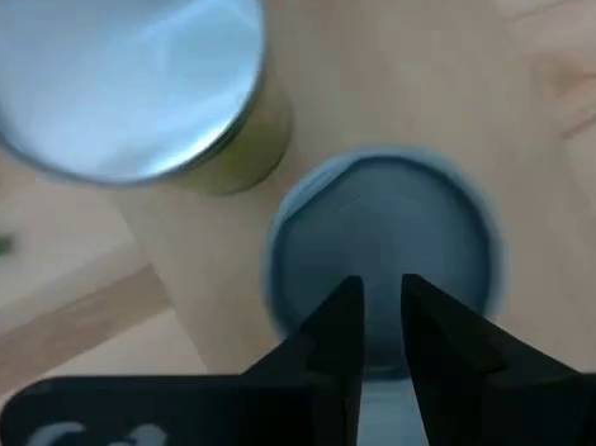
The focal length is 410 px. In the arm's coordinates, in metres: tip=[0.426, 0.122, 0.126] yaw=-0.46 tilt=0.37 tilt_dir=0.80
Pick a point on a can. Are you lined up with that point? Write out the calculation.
Can: at (443, 231)
Where the gripper would land: (375, 288)
Error right in the picture ≈ 0.020 m
Error up in the picture ≈ 0.016 m
Picture right, in the arm's axes = (cos(yaw), sin(yaw)) = (cos(-0.46), sin(-0.46)) = (0.896, -0.444)
Picture up, in the arm's axes = (-sin(yaw), cos(yaw)) = (0.444, 0.896)
Move = error right × picture right + error up × picture up = 0.020 × (0.896, -0.444) + 0.016 × (0.444, 0.896) = (0.025, 0.005) m
New position = tip + move = (0.426, 0.122) + (0.025, 0.005) = (0.451, 0.127) m
Length of the move = √(0.025² + 0.005²) = 0.025 m
Lined up (within 0.02 m)? 0.025 ≥ 0.02, so no
